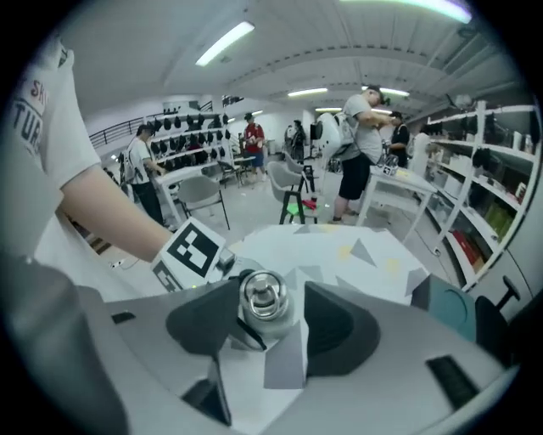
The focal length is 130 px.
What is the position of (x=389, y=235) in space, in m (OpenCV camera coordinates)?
(0.389, 0.060, 0.343)

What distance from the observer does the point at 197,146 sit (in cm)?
226.5

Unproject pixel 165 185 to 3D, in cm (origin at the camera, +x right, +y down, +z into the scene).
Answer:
(-127.5, -37.9, 119.8)

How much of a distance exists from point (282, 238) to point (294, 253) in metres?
0.070

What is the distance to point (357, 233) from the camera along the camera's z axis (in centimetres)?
37.1

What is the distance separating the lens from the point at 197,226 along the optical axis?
0.484 ft

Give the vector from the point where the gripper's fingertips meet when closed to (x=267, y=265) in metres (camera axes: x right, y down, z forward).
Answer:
(-0.009, 0.065, 0.198)

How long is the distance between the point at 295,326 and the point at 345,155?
1.312 meters

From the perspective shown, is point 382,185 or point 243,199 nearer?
point 382,185

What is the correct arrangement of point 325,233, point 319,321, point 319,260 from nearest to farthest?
1. point 319,321
2. point 319,260
3. point 325,233

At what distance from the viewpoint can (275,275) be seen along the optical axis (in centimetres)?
13.9

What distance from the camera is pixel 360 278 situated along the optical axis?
24.5cm

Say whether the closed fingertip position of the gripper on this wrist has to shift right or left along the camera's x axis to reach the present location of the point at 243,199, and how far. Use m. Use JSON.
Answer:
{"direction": "left", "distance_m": 0.570}

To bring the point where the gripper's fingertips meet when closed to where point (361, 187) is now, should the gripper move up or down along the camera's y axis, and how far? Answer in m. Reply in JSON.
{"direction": "up", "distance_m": 0.369}

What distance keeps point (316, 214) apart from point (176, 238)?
0.975 m

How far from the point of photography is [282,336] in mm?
168

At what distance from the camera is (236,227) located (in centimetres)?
160.6

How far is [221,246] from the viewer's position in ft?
0.525

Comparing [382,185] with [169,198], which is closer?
[382,185]

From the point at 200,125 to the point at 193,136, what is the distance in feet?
1.037

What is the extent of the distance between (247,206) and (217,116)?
2397mm

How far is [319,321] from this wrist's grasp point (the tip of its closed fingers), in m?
0.057

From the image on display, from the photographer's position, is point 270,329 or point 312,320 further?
point 270,329

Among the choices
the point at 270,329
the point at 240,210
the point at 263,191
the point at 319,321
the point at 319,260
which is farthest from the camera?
the point at 263,191

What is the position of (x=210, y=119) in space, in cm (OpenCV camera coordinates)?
(-149.0, -232.6, 237.7)

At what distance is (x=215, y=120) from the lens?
2406mm

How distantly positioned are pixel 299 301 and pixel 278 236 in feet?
0.666
